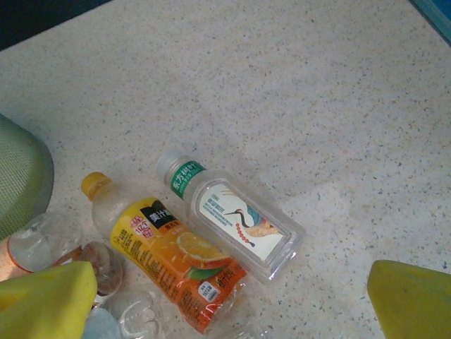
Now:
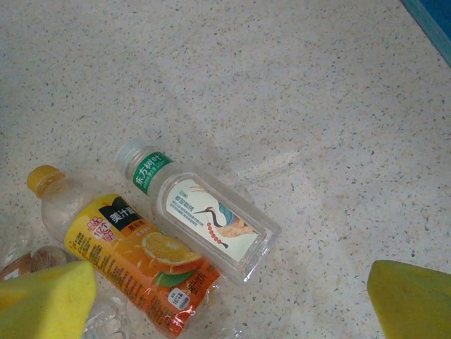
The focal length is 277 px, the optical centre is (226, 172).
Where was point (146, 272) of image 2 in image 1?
[179, 266]
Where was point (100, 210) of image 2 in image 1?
[141, 210]
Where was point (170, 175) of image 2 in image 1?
[203, 181]
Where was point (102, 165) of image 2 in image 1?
[144, 174]
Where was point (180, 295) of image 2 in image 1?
[209, 288]
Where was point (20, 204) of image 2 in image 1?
[73, 207]
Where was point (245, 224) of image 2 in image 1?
[271, 226]
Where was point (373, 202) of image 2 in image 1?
[400, 212]
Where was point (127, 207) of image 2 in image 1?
[165, 209]
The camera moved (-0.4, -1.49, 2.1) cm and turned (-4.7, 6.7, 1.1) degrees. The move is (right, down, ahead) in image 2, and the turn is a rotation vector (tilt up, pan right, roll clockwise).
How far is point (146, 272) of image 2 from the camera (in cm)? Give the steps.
Same point in image 1: (179, 266)
Lens distortion: small
Corrected for the turn = (179, 266) rotated by (4.7, -6.7, -1.1) degrees = (148, 245)
Shift in y = 245 − 272 = -27 px
Pixels from centre = 245 − 172 = 73 px
Depth = (focal length × move down − pixels from centre × move ahead) / shift = (277 × (-1.49) − 73 × 2.1) / (-27) = (-412.73 − 153.3) / (-27) = -566.03 / (-27) = 21.0 cm
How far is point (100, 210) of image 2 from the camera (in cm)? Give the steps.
Same point in image 1: (141, 210)
Lens distortion: small
Corrected for the turn = (141, 210) rotated by (4.7, -6.7, -1.1) degrees = (106, 190)
Shift in y = 190 − 210 = -20 px
Pixels from centre = 190 − 172 = 18 px
Depth = (focal length × move down − pixels from centre × move ahead) / shift = (277 × (-1.49) − 18 × 2.1) / (-20) = (-412.73 − 37.8) / (-20) = -450.53 / (-20) = 22.5 cm
